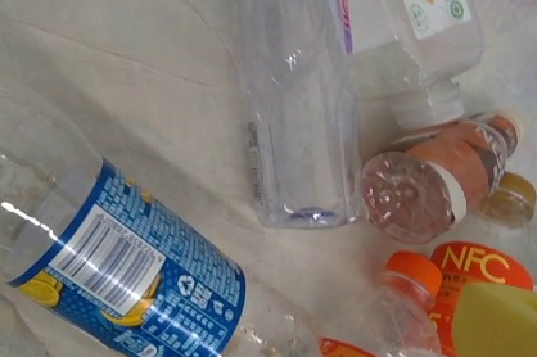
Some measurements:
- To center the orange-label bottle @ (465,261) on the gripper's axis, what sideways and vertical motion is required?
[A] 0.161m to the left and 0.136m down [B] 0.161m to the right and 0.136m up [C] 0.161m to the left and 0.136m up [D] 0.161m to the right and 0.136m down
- D
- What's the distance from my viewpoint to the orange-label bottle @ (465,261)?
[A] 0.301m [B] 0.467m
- A
